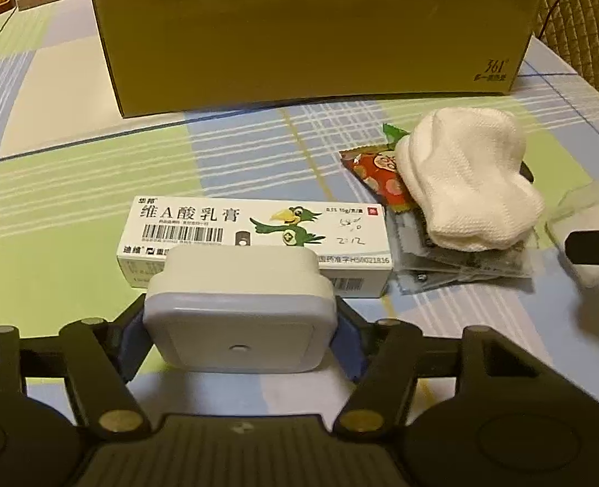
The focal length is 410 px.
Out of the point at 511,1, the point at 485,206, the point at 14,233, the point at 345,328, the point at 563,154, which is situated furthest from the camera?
the point at 563,154

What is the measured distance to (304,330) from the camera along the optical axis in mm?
127

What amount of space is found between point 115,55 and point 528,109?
344 mm

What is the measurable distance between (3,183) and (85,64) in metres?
0.150

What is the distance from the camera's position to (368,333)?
113 millimetres

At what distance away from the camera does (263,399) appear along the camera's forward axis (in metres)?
0.169

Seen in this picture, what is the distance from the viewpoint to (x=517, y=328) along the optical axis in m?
0.197

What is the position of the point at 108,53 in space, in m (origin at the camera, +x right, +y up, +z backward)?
(-0.118, 0.119, -0.219)

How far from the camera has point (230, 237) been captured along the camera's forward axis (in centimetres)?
18.5

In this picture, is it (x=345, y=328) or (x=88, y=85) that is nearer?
(x=345, y=328)

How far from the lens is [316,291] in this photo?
0.402 feet

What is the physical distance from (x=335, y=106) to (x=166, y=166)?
0.436ft

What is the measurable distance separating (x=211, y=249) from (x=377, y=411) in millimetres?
83

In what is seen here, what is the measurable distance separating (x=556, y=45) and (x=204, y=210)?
3.068 feet

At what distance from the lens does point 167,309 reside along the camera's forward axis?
0.379 ft

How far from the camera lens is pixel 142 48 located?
22.3cm

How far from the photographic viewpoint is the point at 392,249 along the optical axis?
20.7cm

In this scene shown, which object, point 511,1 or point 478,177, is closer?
point 478,177

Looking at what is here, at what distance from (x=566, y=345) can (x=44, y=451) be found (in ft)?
0.784

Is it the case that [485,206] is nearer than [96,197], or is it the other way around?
[485,206]

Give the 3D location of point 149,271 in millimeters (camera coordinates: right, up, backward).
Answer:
(-68, -14, -181)

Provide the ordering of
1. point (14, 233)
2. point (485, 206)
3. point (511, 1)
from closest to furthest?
point (485, 206)
point (14, 233)
point (511, 1)

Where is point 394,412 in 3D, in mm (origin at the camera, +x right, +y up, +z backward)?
(18, -30, -68)
